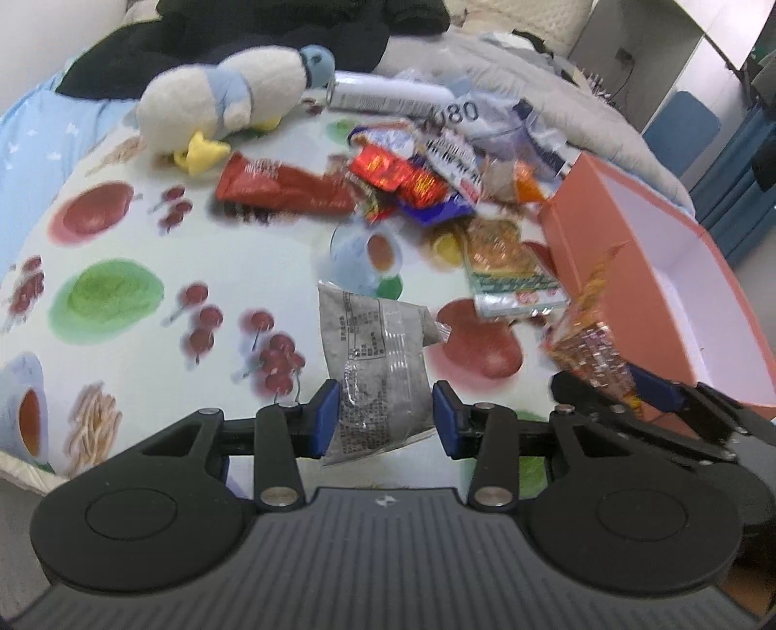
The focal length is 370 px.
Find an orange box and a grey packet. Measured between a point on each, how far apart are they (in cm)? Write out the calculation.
Orange box: pixel (645, 271), depth ≈ 26.2 cm
Grey packet: pixel (376, 368), depth ≈ 15.7 cm
Offset across the image ≈ 23.9 cm
Depth offset = 26.2 − 15.7 = 10.5 cm
Total distance = √(offset across the image² + depth offset²) = √(23.9² + 10.5²) = 26.1 cm
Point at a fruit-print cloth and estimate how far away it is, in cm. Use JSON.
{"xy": [145, 252], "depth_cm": 26.8}
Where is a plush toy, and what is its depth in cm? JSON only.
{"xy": [227, 106], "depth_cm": 31.0}
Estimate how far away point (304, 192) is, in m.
0.337
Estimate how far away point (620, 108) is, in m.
1.611
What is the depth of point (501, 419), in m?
0.094
